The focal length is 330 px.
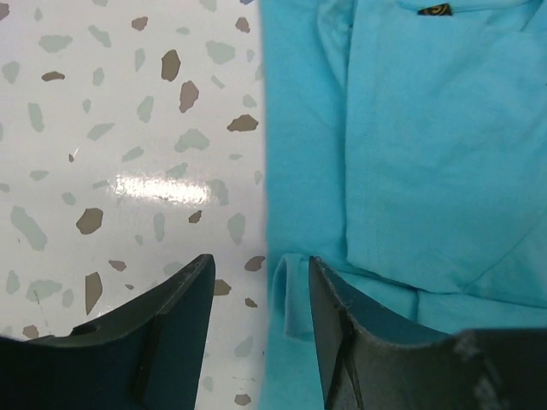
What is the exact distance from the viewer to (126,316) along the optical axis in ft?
0.268

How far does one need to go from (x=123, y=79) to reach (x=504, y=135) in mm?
250

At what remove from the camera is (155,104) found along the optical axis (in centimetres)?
21.4

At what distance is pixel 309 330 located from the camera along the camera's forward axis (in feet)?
0.565

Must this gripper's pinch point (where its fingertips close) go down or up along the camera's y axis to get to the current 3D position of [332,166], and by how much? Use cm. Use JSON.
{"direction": "up", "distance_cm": 5.0}

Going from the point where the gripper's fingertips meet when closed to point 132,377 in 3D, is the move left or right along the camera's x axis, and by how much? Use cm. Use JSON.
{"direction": "left", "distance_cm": 2.0}

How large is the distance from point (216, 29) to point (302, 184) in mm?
116

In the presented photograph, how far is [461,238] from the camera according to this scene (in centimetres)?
20.7

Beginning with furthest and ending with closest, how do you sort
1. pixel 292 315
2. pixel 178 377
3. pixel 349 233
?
1. pixel 349 233
2. pixel 292 315
3. pixel 178 377

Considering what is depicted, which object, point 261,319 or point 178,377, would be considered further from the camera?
point 261,319

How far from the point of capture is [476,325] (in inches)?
7.39

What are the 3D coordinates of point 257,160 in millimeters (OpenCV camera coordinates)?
(-14, -31, 217)

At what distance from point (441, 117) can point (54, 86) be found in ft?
0.822

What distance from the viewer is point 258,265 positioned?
0.216 metres

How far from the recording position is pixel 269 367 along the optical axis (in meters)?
0.203

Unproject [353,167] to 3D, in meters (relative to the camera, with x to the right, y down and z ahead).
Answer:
(0.045, -0.024, 0.203)

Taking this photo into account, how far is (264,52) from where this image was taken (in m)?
0.217

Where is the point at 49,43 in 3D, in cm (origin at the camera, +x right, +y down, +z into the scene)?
(-14.8, -10.6, 21.2)

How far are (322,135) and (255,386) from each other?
167mm

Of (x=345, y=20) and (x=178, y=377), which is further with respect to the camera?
(x=345, y=20)

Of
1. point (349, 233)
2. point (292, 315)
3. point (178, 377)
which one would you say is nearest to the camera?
point (178, 377)

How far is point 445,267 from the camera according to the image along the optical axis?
0.203m

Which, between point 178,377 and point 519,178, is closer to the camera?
point 178,377

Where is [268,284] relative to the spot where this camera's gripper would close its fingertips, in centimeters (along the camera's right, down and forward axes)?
(0.2, 2.5, 6.5)

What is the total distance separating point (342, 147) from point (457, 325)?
123 millimetres

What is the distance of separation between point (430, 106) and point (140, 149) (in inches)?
7.44

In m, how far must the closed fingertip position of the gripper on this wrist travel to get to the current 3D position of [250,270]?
0.069
